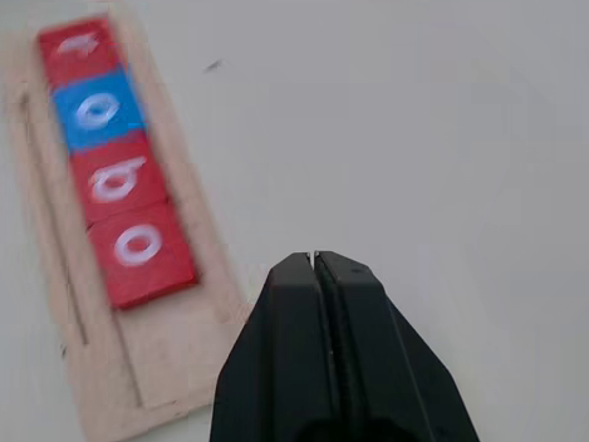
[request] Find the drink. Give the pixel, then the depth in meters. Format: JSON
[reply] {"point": null, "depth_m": null}
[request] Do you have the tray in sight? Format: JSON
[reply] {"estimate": true}
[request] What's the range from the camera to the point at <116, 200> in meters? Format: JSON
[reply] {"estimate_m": 0.187}
